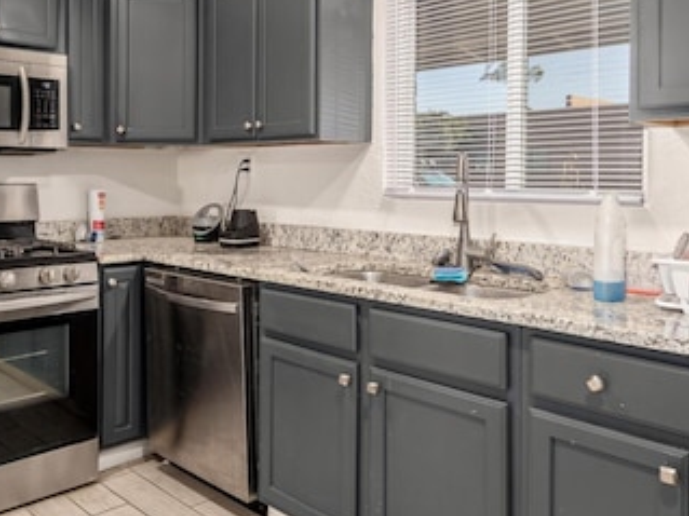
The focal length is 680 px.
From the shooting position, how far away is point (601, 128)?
2.47 meters

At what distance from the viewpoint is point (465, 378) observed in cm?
205

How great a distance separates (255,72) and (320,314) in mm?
1219

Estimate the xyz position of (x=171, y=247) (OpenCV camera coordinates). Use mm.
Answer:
(-852, -51, 3272)

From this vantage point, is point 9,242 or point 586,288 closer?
point 586,288

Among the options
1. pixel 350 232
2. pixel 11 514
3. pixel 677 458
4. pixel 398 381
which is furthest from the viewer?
pixel 350 232

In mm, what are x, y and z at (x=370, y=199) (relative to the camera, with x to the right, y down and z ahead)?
(99, -261, 3058)

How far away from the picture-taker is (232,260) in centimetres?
281

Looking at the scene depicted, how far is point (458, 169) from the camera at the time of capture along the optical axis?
2618 millimetres

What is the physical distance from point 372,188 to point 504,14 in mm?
874

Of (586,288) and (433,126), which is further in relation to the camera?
(433,126)

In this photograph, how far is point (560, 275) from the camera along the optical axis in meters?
2.52

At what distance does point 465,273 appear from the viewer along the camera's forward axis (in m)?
2.49

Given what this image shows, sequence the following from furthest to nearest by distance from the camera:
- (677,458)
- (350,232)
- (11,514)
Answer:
(350,232) → (11,514) → (677,458)

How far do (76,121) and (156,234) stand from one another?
89 cm

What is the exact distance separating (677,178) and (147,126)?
2219 millimetres

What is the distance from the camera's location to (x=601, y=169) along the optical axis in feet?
8.13

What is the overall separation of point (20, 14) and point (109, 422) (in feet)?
6.24

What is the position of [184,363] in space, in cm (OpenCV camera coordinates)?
(-69, 45, 288)

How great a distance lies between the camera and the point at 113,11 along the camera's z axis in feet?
10.4

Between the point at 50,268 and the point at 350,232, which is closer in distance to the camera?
the point at 50,268

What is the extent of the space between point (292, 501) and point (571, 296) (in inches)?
47.3

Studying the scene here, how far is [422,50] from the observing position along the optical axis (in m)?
2.90
